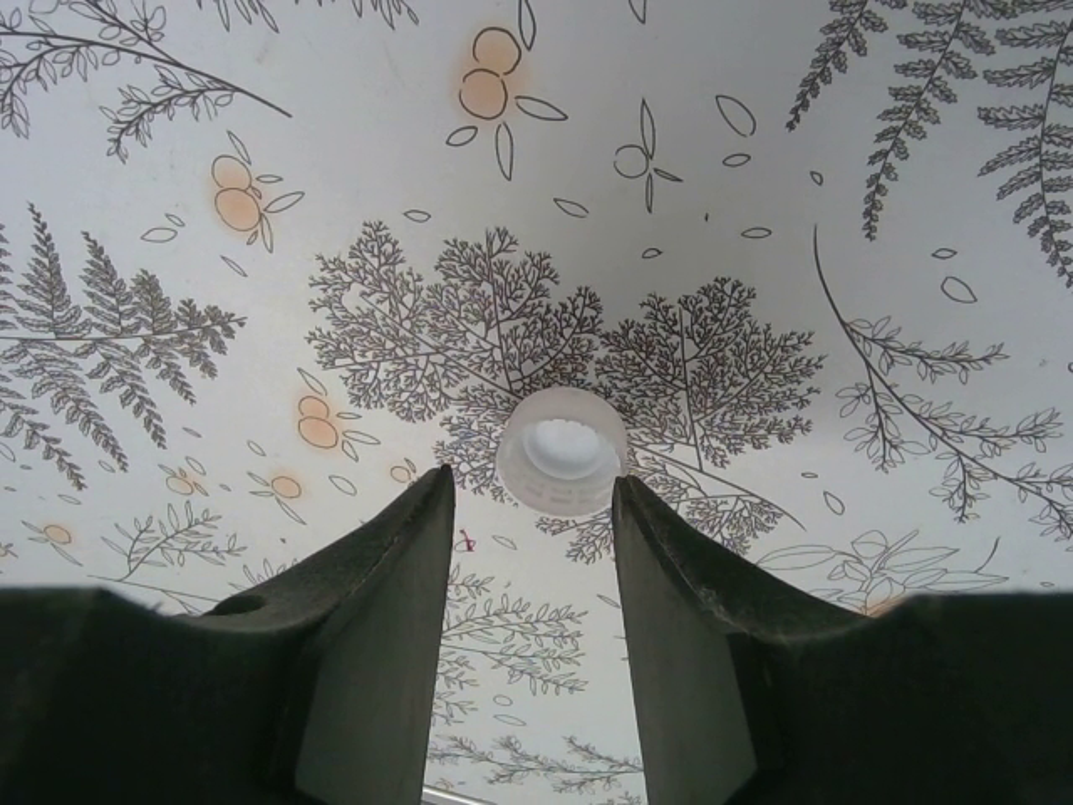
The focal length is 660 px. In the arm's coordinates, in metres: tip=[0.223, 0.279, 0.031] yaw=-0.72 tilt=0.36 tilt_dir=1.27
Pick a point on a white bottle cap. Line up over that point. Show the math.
White bottle cap: pixel (560, 457)
Spot straight below the gripper: (542, 447)
Gap right in the picture ≈ 0.004 m
Gap up in the picture ≈ -0.003 m
Picture right, in the arm's axes = (cos(yaw), sin(yaw)) = (cos(-0.72), sin(-0.72)) = (0.752, -0.659)
Picture up, in the arm's axes = (-sin(yaw), cos(yaw)) = (0.659, 0.752)
Move = gap right * picture right + gap up * picture up = 0.004 * (0.752, -0.659) + (-0.003) * (0.659, 0.752) = (0.001, -0.005) m
New position = tip + move = (0.223, 0.279) + (0.001, -0.005) = (0.224, 0.274) m
Length of the move = sqrt(0.001^2 + (-0.005)^2) = 0.005 m
Lined up before moving (within 0.02 m)? 0.005 < 0.02, so yes
